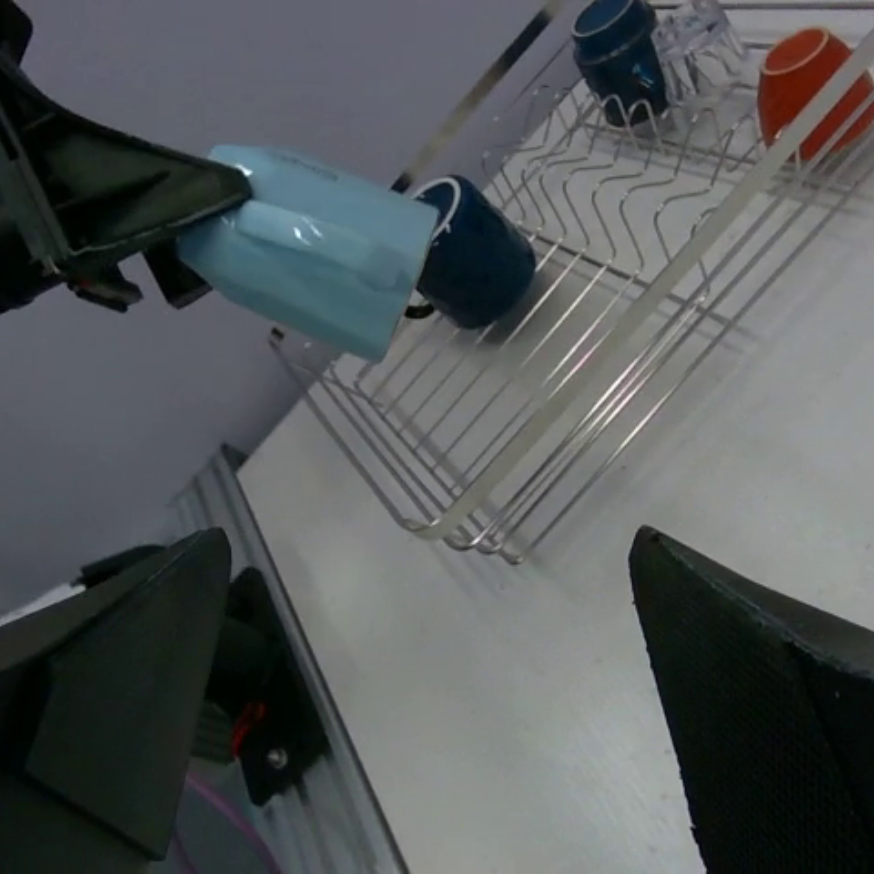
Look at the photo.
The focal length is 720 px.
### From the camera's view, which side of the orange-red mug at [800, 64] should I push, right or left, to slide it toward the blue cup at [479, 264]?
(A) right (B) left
(A) right

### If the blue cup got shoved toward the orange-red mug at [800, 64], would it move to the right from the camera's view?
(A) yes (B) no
(A) yes

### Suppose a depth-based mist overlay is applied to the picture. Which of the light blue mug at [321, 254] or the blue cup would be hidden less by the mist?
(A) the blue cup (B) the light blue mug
(B) the light blue mug

